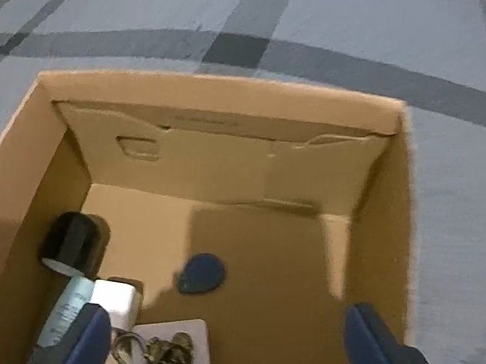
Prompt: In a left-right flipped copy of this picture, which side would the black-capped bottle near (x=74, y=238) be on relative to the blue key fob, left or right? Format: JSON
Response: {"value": "right"}

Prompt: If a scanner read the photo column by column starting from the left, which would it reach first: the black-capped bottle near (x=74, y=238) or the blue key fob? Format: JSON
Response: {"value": "the black-capped bottle"}

